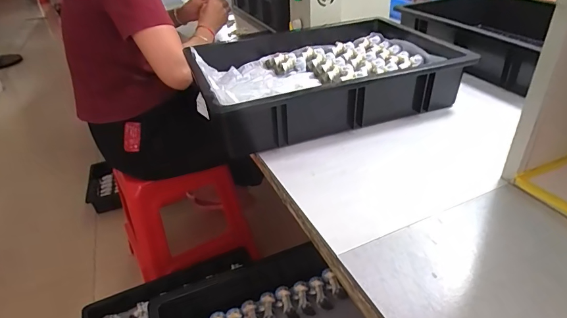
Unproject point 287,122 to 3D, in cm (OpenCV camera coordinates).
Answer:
(0.6, -5.4, 55.3)

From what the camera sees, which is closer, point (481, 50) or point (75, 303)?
point (481, 50)

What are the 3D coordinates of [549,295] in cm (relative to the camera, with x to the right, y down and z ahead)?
(24.7, 12.7, 34.5)

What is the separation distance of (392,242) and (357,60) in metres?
0.434

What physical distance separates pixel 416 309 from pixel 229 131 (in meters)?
0.324

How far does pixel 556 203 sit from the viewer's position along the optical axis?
432mm

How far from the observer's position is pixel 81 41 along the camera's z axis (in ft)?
2.788

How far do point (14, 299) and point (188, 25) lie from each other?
3.936 ft

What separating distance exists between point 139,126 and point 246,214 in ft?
1.881

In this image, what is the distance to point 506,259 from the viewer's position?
0.381 metres

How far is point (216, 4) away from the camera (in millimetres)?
954

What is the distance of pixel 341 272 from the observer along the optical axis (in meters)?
0.391

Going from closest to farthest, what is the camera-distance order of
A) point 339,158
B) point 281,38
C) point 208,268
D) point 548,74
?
point 548,74, point 339,158, point 281,38, point 208,268

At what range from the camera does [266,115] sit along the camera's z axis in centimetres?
52.5

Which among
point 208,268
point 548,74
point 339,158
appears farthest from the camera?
point 208,268

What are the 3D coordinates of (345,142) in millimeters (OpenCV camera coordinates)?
(97, -26, 580)

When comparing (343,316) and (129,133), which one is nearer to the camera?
(343,316)

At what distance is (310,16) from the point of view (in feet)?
2.829

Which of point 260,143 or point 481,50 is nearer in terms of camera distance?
point 260,143

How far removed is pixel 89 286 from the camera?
4.631 feet

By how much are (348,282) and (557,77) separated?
1.044 feet

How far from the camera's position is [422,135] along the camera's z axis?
0.597 m

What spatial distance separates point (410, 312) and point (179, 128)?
779 mm
